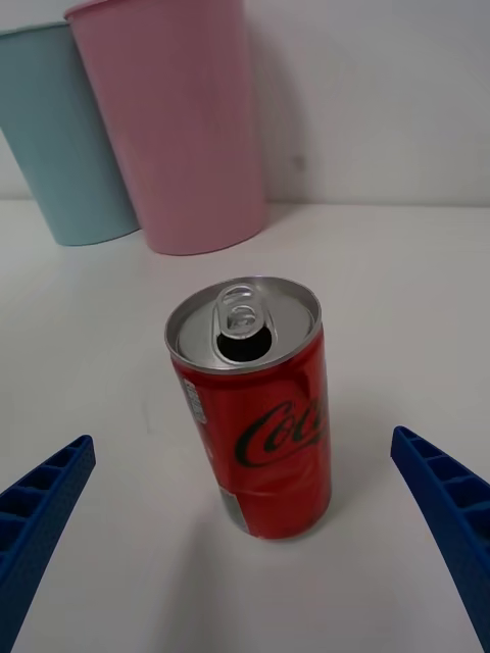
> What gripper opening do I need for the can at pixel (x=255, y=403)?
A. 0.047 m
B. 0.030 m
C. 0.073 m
A.
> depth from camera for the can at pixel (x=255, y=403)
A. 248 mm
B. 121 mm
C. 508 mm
B.
